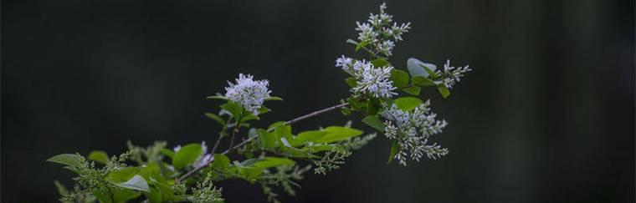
camera to the slender branch fork distance pls
I need it in inches. Number only.
34.3
What's the depth of the white flower cluster located at 413,132 in this frame? I need it in inches. Number only.
31.2
Could you estimate how far the spot at 403,78 is from the camera? I need it in inches. Number only.
32.8
In this photo, does the spot at 397,126 lie less than 70 in from the point the shot was taken from? (yes/no)
yes
